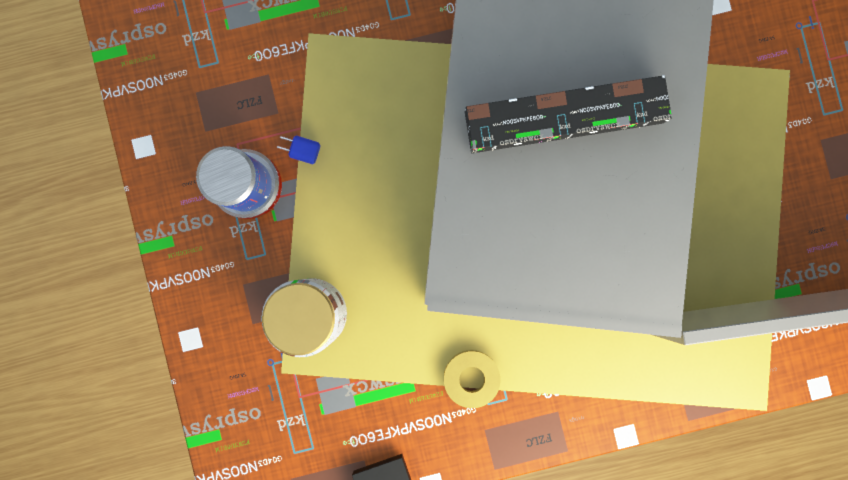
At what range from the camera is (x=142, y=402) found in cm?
217.6

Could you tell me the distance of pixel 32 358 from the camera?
7.148 ft

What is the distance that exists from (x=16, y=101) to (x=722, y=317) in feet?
5.604

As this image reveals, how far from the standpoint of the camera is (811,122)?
1243 mm

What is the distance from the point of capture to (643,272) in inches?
39.24

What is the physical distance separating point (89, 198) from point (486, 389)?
1304mm

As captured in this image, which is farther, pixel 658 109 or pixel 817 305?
pixel 817 305

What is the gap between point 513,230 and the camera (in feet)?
3.274

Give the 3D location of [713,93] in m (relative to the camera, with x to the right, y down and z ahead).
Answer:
(0.366, -0.185, 1.242)

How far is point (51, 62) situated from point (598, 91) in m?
1.608

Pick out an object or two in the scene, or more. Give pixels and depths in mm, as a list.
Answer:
- can [233,179]: 1084 mm

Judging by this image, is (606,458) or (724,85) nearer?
(724,85)

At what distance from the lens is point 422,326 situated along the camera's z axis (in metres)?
1.235

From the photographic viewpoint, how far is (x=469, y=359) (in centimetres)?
121.5

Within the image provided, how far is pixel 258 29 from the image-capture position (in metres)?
1.246

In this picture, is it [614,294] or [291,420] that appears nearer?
[614,294]

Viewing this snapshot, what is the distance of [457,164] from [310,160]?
0.921ft

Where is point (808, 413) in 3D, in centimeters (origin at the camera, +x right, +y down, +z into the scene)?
(85.1, 38.4, 217.5)
